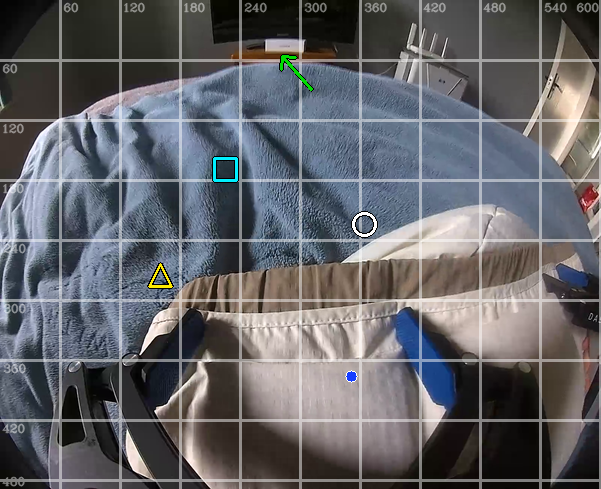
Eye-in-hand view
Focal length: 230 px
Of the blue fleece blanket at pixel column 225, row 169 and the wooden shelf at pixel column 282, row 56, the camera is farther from the wooden shelf.
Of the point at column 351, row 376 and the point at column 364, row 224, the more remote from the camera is the point at column 364, row 224.
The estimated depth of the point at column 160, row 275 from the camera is 153 millimeters.
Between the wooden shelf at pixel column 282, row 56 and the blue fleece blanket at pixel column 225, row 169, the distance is 908 millimeters.
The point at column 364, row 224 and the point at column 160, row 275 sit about 174 millimeters from each other.
